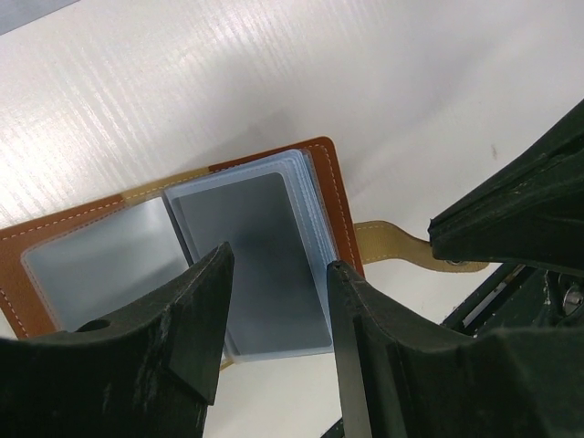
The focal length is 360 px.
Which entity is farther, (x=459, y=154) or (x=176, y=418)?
(x=459, y=154)

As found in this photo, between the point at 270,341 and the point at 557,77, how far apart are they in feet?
0.996

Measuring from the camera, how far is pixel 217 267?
0.129 m

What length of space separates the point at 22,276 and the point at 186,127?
3.66 inches

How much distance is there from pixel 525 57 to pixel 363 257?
0.220 meters

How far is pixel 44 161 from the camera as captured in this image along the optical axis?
14.6 cm

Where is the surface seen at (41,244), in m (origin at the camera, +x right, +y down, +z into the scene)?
(-0.103, 0.008, 0.144)

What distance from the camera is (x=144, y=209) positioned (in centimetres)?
15.8

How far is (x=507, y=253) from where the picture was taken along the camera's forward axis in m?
0.124

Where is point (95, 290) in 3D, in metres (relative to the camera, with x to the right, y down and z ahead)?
(-0.085, 0.029, 0.152)

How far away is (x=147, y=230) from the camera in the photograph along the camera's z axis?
158 millimetres

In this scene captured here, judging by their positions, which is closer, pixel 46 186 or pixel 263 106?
pixel 46 186

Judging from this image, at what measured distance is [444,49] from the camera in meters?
0.229

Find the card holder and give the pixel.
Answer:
(333, 196)

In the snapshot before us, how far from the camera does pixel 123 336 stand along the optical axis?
0.062m

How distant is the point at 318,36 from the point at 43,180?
0.493ft

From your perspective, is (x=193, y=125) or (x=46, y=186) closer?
(x=46, y=186)

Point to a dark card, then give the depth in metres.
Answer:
(247, 219), 0.153 metres

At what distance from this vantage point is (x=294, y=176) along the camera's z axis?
144 millimetres
